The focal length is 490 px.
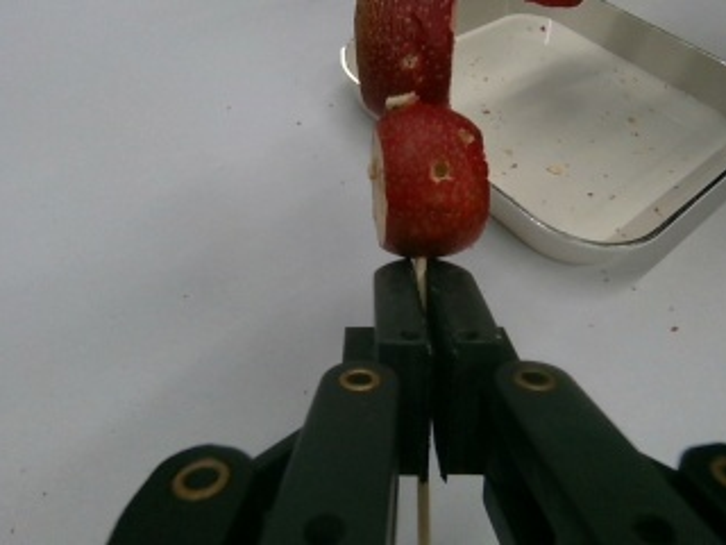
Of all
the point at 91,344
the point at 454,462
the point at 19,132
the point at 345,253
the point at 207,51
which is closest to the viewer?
the point at 454,462

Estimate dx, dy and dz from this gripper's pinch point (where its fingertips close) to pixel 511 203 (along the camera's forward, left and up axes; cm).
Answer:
(4.9, -3.9, 3.0)

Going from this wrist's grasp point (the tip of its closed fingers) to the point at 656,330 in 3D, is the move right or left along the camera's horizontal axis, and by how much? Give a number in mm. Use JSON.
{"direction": "right", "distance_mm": 85}

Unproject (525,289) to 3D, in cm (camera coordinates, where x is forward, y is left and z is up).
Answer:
(16.6, -5.5, -0.6)

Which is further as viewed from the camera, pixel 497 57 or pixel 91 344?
pixel 497 57

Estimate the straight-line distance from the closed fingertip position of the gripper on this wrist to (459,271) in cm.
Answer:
2.7

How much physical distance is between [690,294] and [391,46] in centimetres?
14.4

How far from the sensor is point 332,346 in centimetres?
15.0

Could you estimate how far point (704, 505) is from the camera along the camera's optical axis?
0.051 metres

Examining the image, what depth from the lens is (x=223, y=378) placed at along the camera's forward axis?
143 millimetres

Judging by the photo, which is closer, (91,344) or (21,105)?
(91,344)

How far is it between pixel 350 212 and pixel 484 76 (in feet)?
0.354

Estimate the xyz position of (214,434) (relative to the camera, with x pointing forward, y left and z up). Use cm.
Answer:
(13.3, 4.0, -4.4)

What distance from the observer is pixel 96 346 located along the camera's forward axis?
0.147 meters

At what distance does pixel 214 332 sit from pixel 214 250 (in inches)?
1.26

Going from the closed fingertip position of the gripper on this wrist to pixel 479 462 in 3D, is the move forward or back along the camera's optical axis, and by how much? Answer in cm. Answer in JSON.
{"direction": "back", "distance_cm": 4.1}

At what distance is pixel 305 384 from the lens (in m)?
0.143

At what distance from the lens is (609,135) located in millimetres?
213

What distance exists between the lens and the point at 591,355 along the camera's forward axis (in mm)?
153

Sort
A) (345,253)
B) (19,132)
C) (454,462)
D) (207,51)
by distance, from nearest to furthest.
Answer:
1. (454,462)
2. (345,253)
3. (19,132)
4. (207,51)

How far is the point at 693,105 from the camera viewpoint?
0.229 meters

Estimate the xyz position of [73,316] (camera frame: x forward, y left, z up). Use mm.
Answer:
(153, 90, -14)

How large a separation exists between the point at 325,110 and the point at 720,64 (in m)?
0.182

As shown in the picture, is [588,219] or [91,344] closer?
[91,344]

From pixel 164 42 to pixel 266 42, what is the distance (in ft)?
0.163

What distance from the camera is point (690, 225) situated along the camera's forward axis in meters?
0.187

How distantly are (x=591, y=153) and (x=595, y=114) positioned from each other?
0.029 meters
